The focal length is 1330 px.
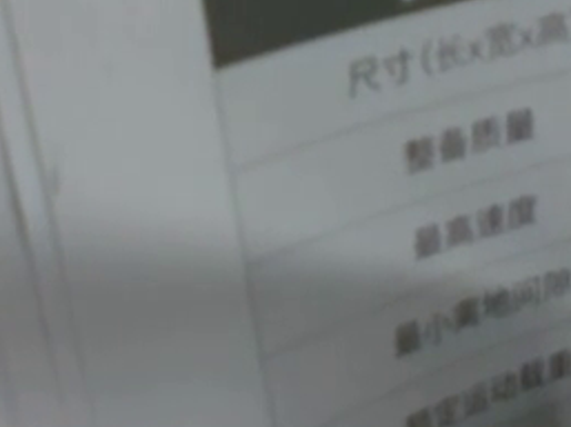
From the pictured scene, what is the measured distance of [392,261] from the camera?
0.100 m

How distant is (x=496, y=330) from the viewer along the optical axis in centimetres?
10.7

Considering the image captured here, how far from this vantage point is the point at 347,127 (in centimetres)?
9.5

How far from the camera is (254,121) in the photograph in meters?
0.092

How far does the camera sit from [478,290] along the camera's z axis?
0.344 ft

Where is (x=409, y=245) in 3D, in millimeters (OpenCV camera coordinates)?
(9, 2, 101)

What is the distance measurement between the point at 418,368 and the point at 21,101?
3.7cm

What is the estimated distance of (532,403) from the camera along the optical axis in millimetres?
110

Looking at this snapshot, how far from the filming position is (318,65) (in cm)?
9.3

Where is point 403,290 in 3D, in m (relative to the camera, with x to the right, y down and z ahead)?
(0.009, 0.006, 0.102)

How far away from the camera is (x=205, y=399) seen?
0.316ft

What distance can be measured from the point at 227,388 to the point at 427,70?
0.089 ft

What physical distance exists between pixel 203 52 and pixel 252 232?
1.4cm

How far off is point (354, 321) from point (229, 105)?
0.066 feet

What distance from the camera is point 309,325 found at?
3.89 inches

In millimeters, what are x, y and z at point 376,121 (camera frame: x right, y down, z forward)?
(7, -7, 96)

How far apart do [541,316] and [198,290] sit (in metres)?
0.030
